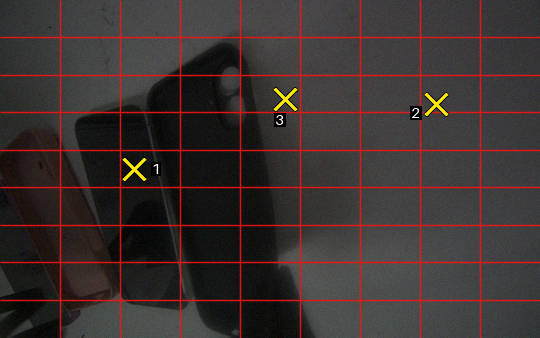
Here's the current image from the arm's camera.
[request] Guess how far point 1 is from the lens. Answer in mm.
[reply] about 142 millimeters
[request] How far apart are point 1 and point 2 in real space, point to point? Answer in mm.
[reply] about 195 millimeters
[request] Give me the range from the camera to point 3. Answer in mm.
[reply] about 112 millimeters
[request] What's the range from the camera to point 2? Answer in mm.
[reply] about 95 millimeters
